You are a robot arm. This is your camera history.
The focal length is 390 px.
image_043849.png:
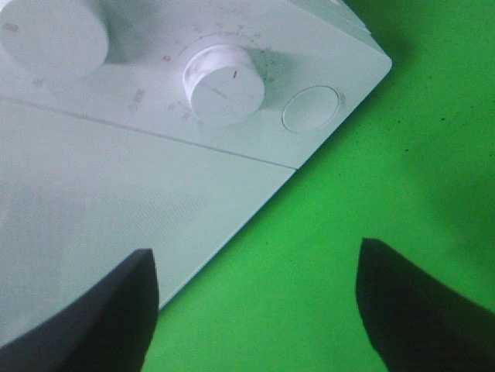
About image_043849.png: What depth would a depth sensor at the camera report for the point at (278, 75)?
Looks like 7.9 in.

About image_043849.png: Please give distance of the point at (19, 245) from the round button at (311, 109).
roughly 8.1 in

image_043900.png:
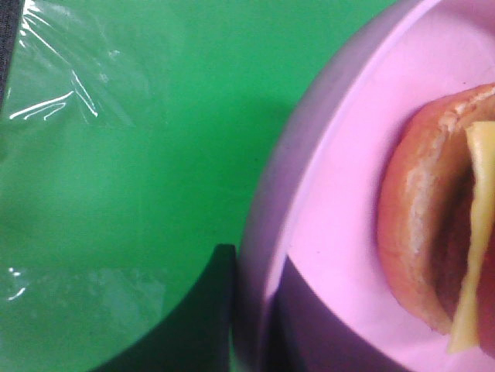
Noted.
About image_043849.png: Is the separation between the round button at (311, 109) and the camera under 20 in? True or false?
True

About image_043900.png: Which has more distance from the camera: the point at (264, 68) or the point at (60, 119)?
That would be the point at (264, 68).

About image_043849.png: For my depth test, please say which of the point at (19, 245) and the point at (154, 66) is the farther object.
The point at (19, 245) sits farther back.

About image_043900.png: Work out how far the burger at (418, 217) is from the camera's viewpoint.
It's roughly 5.4 in from the lens.

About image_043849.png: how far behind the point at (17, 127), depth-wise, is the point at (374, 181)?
Roughly 1.6 in farther from the camera.

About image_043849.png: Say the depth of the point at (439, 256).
Somewhere near 7.6 in.

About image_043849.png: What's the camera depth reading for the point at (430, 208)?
That's 7.9 in.

